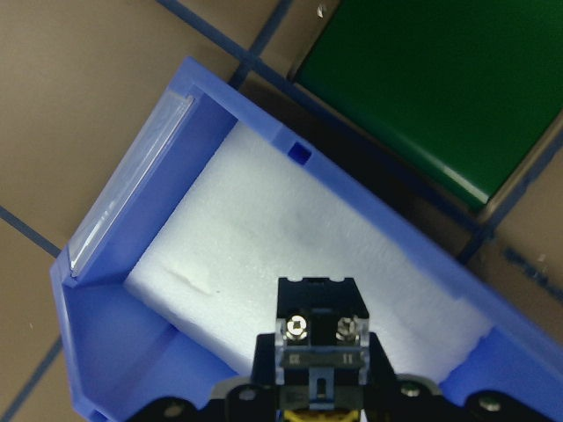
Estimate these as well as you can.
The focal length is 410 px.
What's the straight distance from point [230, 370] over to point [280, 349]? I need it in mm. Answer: 234mm
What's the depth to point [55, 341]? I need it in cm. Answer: 37.5cm
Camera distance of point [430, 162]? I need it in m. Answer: 0.264m
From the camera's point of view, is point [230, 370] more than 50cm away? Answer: No
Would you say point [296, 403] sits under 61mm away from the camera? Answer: No
